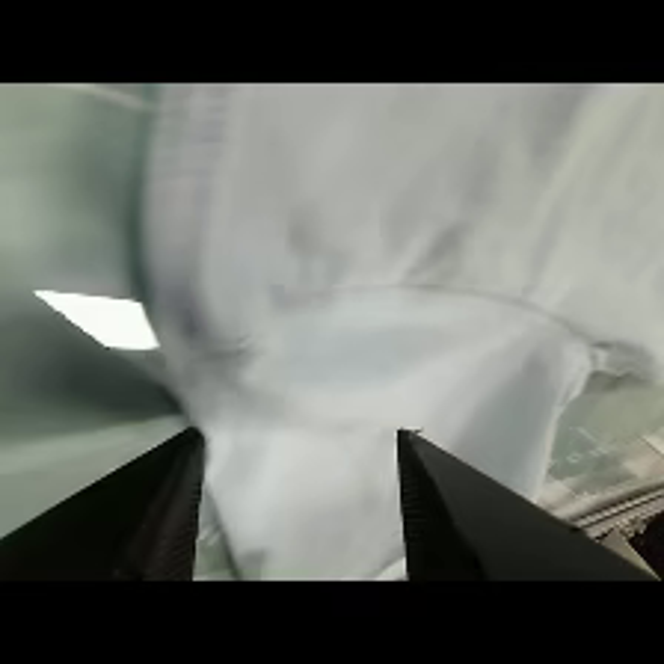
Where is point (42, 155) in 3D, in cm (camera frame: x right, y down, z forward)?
(-4.5, -3.2, 12.1)

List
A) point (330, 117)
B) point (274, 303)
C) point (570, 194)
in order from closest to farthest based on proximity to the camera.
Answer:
point (330, 117) → point (274, 303) → point (570, 194)

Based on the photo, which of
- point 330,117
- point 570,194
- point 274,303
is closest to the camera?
point 330,117

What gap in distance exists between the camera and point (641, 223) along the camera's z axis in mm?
255

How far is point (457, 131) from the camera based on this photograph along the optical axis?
170 millimetres

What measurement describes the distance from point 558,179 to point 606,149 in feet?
0.062

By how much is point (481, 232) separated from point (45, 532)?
0.157m

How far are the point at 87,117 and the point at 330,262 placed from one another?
2.80 inches

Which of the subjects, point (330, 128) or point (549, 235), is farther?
point (549, 235)

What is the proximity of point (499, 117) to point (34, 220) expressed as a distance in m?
0.112

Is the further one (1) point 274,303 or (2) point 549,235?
(2) point 549,235

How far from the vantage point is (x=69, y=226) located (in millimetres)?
131

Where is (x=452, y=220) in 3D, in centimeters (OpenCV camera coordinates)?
(3.8, -3.3, 19.1)

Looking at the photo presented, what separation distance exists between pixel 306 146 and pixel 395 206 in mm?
35

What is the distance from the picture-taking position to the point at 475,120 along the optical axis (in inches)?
6.72

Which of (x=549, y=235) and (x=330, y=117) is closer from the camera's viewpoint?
(x=330, y=117)

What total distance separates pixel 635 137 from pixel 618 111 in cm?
1.8

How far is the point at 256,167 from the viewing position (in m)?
0.144

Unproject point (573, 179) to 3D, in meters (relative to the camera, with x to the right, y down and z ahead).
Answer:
(0.078, -0.049, 0.211)

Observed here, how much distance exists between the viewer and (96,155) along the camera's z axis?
125 millimetres

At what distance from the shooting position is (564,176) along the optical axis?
207mm

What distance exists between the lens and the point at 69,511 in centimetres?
8.1

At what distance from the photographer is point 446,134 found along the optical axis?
0.552 feet
